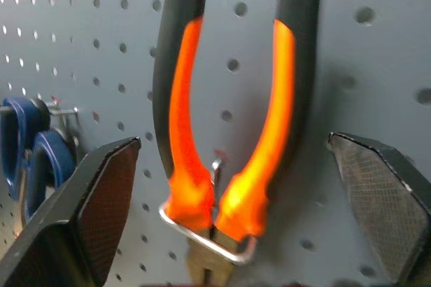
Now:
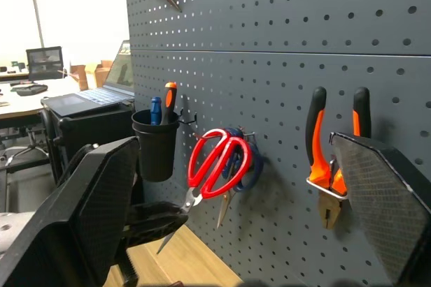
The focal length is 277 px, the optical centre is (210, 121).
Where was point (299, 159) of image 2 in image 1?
[156, 160]
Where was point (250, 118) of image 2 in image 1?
[68, 80]
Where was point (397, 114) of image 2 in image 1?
[364, 52]
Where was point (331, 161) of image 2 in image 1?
[215, 164]
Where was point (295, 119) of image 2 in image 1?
[146, 77]
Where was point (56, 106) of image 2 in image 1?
out of view
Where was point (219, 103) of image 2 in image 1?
[18, 55]
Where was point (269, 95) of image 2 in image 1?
[98, 28]
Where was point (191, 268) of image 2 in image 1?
out of view
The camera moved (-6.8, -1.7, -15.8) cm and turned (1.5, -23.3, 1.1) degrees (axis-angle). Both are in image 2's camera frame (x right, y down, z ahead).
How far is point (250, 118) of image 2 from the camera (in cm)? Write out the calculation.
Match in image 1: (68, 80)
Lens distortion: small
Without the rotation = (68, 80) rotated by (-1.5, 23.3, -1.1) degrees = (191, 93)
Shift in x = 191 - 250 = -59 px
Pixels from centre = 191 - 210 = -19 px
Depth = (focal length * move right - pixels from centre * move ahead) / shift = (277 * (-6.8) - (-19) * (-15.8)) / (-59) = (-1883.6 - 300.2) / (-59) = -2183.8 / (-59) = 37.0 cm
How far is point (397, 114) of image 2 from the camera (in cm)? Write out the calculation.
Match in image 1: (364, 52)
Lens distortion: small
Without the rotation = (364, 52) rotated by (-1.5, 23.3, -1.1) degrees = (564, 27)
Shift in x = 564 - 397 = 167 px
Pixels from centre = 564 - 210 = 354 px
Depth = (focal length * move right - pixels from centre * move ahead) / shift = (277 * (-6.8) - 354 * (-15.8)) / 167 = (-1883.6 - (-5593.2)) / 167 = 3709.6 / 167 = 22.2 cm
